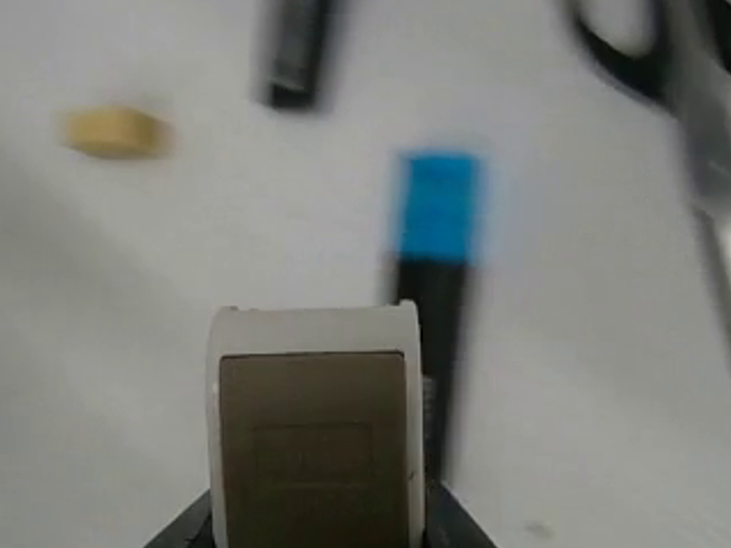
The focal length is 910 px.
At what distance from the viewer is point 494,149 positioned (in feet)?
0.94

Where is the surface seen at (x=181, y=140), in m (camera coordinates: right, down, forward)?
(-0.068, -0.049, 0.341)

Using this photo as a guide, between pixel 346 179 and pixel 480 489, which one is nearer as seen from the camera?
pixel 480 489

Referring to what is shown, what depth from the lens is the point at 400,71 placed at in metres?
0.30

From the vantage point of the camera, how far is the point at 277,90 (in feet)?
1.02

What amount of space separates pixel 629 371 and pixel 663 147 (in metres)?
0.07

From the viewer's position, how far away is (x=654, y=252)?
0.851 ft

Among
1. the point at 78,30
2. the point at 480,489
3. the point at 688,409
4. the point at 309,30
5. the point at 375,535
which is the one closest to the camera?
the point at 375,535

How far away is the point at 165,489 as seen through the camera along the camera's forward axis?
32.3 centimetres

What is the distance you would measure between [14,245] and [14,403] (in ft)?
0.21

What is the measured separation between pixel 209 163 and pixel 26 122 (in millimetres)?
96

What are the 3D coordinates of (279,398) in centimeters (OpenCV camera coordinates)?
(-1.1, 1.6, 11.2)

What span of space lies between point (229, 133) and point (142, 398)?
102 mm

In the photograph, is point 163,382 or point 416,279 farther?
point 163,382

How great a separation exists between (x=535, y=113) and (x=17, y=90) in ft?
0.73

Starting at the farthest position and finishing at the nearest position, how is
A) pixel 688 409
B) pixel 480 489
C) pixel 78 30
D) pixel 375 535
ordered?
pixel 78 30 > pixel 480 489 > pixel 688 409 > pixel 375 535

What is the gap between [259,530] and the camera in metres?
0.11

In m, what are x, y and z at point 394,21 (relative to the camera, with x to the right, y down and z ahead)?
(0.009, -0.082, 0.308)

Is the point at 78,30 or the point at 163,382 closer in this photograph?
the point at 163,382

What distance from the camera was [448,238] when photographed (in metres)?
0.27

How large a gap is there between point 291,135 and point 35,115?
124mm

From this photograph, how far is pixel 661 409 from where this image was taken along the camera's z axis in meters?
0.25

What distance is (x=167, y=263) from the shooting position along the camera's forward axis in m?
0.34
